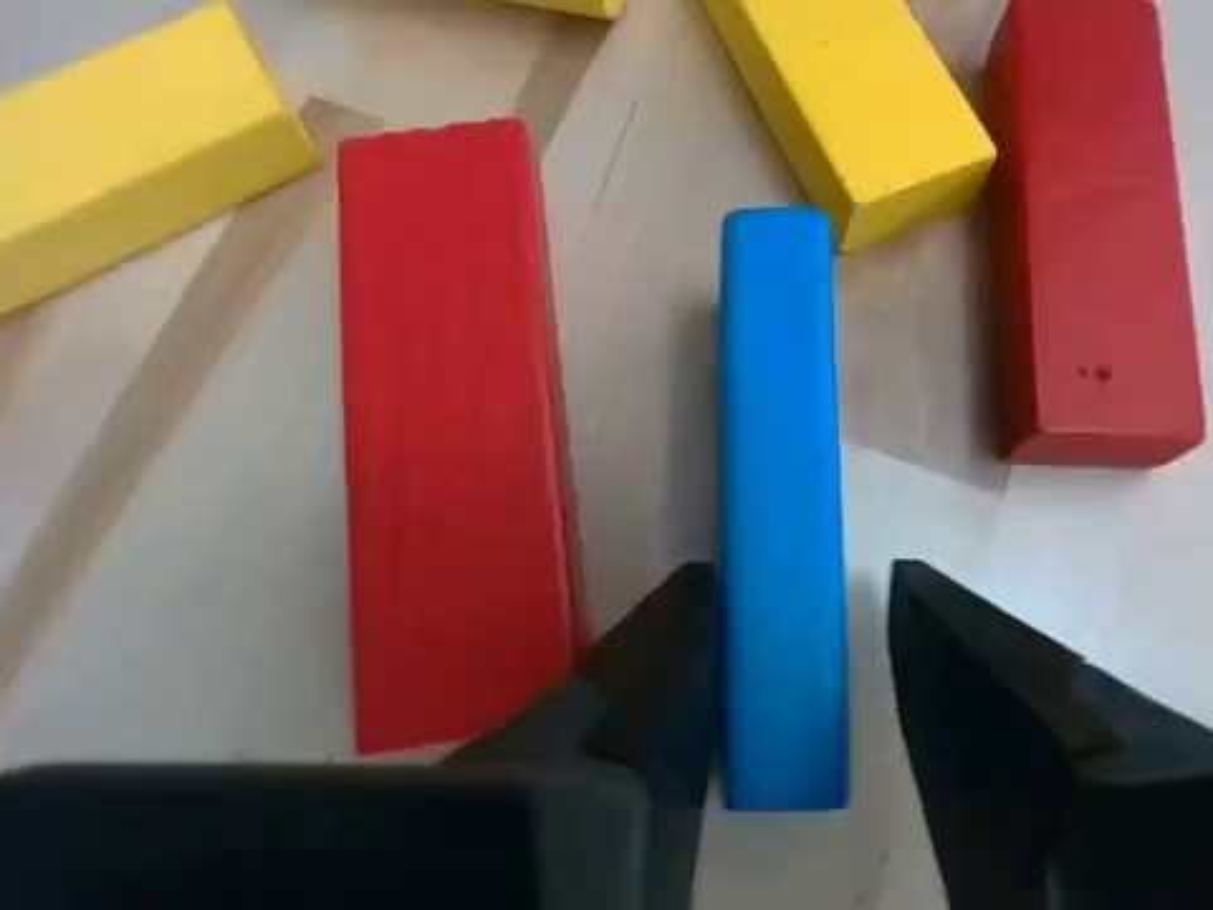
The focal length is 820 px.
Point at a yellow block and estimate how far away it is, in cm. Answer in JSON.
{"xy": [64, 175], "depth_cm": 12.0}
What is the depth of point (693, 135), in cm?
14.0
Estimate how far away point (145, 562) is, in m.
0.119
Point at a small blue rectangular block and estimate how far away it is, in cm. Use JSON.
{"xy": [784, 595], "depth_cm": 9.3}
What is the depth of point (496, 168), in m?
0.121
